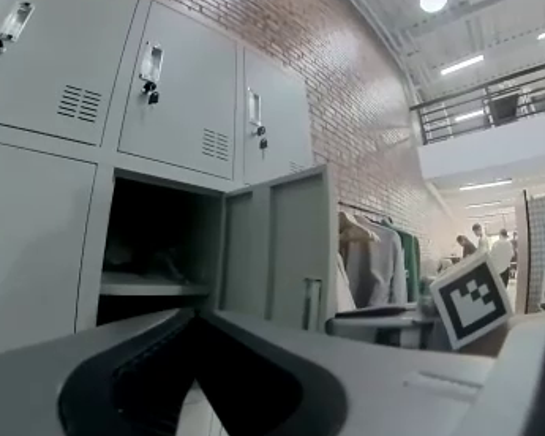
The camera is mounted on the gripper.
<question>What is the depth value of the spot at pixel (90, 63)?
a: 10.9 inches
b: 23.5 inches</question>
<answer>a</answer>
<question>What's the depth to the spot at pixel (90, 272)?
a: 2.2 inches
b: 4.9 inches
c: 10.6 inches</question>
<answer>c</answer>
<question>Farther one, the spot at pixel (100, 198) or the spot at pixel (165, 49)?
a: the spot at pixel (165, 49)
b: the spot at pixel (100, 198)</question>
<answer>a</answer>
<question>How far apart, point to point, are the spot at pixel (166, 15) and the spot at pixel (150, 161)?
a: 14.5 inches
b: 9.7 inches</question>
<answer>a</answer>
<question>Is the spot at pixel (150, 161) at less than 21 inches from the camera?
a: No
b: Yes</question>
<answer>b</answer>
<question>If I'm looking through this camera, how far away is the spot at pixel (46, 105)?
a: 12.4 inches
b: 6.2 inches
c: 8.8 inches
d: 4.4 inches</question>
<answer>c</answer>
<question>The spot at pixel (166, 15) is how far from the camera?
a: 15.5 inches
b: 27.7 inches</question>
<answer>a</answer>
